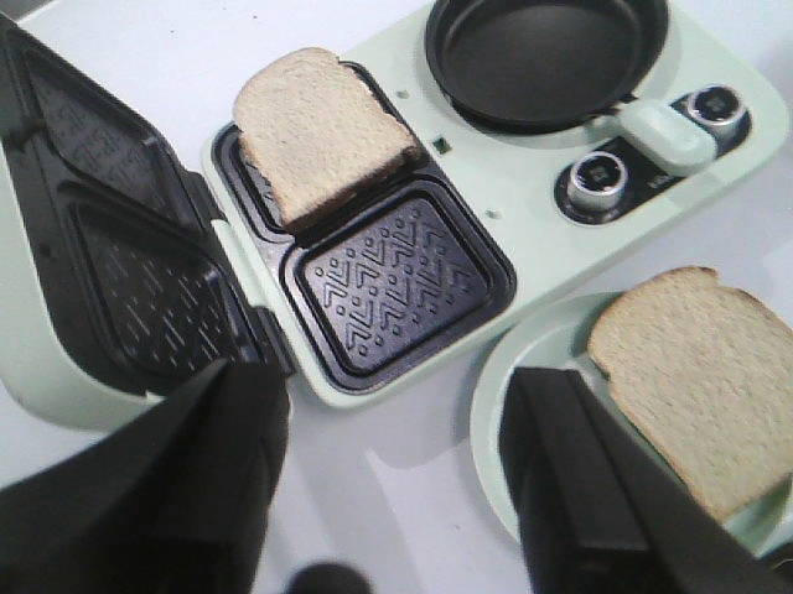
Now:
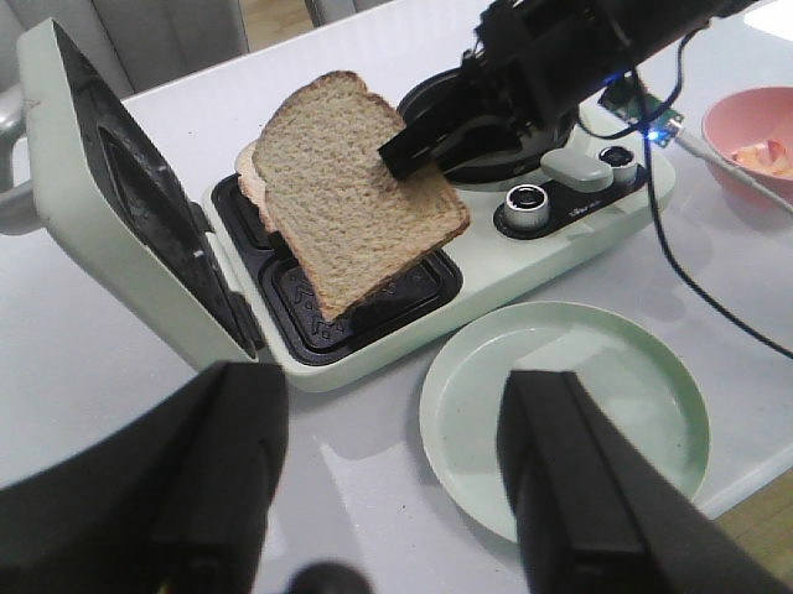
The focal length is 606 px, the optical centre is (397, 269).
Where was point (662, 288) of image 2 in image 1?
[752, 259]
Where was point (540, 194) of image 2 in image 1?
[617, 170]
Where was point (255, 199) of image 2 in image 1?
[264, 165]
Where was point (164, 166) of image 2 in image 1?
[151, 137]
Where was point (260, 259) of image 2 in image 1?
[279, 248]
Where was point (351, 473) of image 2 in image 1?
[401, 487]
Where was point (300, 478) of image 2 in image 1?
[349, 491]
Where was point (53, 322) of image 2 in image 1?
hidden
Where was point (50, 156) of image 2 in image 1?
[0, 294]
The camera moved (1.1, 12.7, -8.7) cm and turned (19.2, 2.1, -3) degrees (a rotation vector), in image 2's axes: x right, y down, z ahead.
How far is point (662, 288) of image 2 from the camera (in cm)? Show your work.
Match in image 1: (752, 259)
Lens distortion: small
Without the rotation = (752, 259) rotated by (-19.2, -2.1, 3) degrees = (737, 486)
Parallax in y = 486 − 288 = 198 px
Pixels from centre = 486 − 269 = 217 px
Depth = (focal length × move down − pixels from centre × move ahead) / parallax = (606 × 12.7 − 217 × (-8.7)) / 198 = (7696.2 − (-1887.9)) / 198 = 9584.1 / 198 = 48.4 cm
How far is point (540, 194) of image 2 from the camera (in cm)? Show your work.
Match in image 1: (617, 170)
Lens distortion: small
Without the rotation = (617, 170) rotated by (-19.2, -2.1, 3) degrees = (593, 386)
Parallax in y = 386 − 194 = 192 px
Pixels from centre = 386 − 269 = 117 px
Depth = (focal length × move down − pixels from centre × move ahead) / parallax = (606 × 12.7 − 117 × (-8.7)) / 192 = (7696.2 − (-1017.9)) / 192 = 8714.1 / 192 = 45.4 cm
